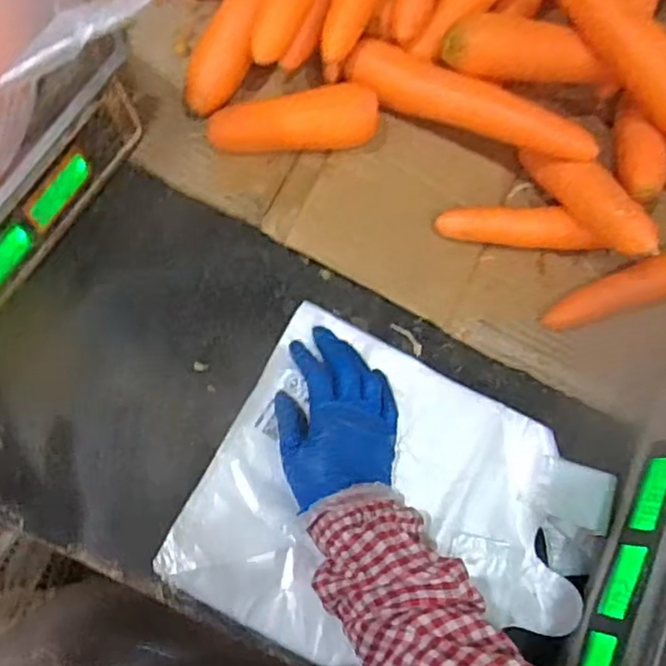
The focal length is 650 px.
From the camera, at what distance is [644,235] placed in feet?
1.592

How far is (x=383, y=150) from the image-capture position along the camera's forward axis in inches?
21.89

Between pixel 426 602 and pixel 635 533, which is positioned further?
pixel 635 533

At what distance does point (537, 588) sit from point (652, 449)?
131mm

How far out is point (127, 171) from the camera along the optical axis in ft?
1.760

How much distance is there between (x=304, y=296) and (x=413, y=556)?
0.735 ft

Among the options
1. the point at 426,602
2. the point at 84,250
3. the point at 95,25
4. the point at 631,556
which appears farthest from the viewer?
the point at 84,250

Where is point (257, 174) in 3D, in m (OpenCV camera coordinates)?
(-0.062, -0.118, 0.544)

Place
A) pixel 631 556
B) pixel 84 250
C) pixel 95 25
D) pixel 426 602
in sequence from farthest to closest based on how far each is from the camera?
pixel 84 250
pixel 631 556
pixel 426 602
pixel 95 25

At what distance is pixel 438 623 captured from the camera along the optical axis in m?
0.367

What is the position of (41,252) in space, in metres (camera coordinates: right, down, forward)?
(-0.215, -0.056, 0.480)

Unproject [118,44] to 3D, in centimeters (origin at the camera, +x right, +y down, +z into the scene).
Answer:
(-14.1, -18.0, 45.4)

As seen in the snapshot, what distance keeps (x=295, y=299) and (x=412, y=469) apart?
16.1 cm

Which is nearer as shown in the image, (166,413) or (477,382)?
(166,413)

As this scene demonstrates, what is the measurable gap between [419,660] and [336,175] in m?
0.366

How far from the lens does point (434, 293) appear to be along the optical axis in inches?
21.57

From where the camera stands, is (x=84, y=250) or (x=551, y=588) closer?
(x=551, y=588)

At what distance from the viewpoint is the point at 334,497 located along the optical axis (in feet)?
1.422

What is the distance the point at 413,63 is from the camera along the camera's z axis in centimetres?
53.5

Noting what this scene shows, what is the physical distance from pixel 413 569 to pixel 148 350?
0.844 ft

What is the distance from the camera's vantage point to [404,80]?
1.762ft

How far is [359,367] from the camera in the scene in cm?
49.5

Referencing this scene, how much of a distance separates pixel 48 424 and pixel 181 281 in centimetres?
15.1
